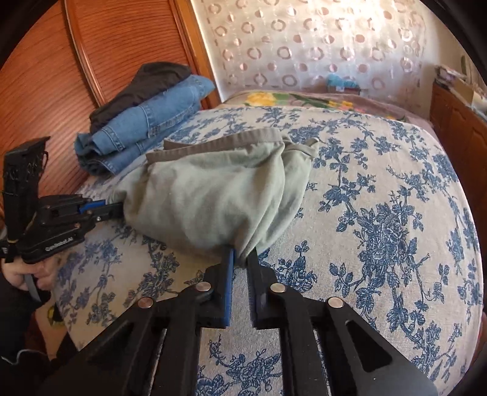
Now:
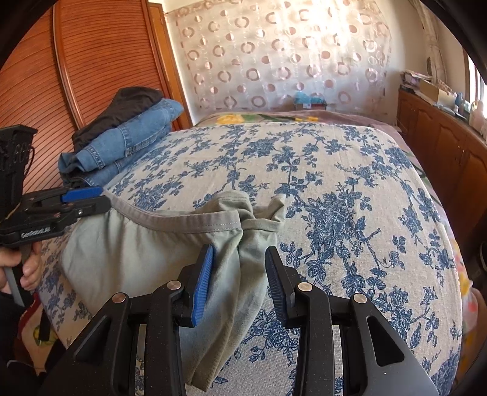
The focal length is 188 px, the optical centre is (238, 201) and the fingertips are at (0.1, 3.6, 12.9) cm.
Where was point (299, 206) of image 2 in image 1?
[351, 217]
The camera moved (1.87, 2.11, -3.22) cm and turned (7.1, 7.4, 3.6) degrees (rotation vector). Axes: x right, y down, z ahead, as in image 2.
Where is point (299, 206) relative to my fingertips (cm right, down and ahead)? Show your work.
Same point in image 1: (351, 217)
Lens distortion: large, but it has little effect on this depth
With the camera's turn undone = (351, 217) rotated by (-7.1, -7.4, -3.6) degrees = (323, 233)
Parallax in y = 233 − 206 = 27 px
Pixels from centre = 233 − 201 = 32 px
Depth = (focal length × move down − pixels from centre × move ahead) / parallax = (188 × 2.11 − 32 × (-3.22)) / 27 = (396.68 − (-103.04)) / 27 = 499.72 / 27 = 18.5 cm
Right of the camera ≈ 6.2 cm
Down from the camera ≈ 0.4 cm
Offset = (right, down, depth) − fingertips = (6.2, 0.4, 18.5) − (0.1, 3.6, 12.9) = (6.1, -3.2, 5.6) cm
Between the fingers? no
